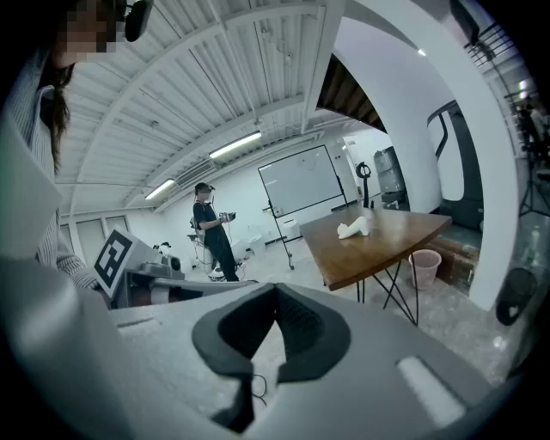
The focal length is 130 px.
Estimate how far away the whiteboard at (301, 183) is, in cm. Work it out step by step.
True size ≈ 85.6 cm
Edge pixels: (291, 156), (309, 205)
Size in the image = √((309 - 291)² + (205 - 156)²) = 52 px
Depth = focal length × true size / size in the image = 130 × 85.6 / 52 = 214.0 cm
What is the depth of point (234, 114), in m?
1.940
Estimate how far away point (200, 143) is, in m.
2.136
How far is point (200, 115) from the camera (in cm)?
162.7
